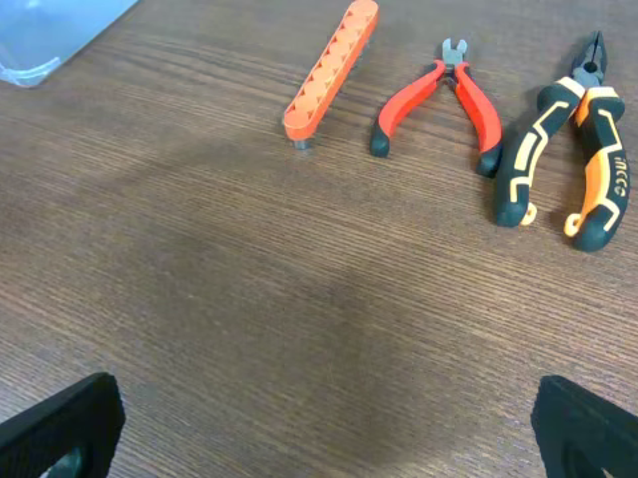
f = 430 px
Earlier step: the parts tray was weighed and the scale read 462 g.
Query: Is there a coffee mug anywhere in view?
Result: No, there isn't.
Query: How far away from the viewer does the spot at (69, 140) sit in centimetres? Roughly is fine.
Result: Maybe 27 cm.
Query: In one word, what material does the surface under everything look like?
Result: Wood
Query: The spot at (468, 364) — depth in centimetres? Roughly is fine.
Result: Around 18 cm.
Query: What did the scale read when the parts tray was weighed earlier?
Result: The scale read 462 g.
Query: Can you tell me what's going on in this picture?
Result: Two pairs of hand tools with colourful handles and a long orange strip lie on a brown wood-grain surface, with part of a blue object in one corner and dark gripper fingers at the lower edges.
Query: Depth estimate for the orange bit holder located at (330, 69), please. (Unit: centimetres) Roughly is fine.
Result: The depth is 26 cm.
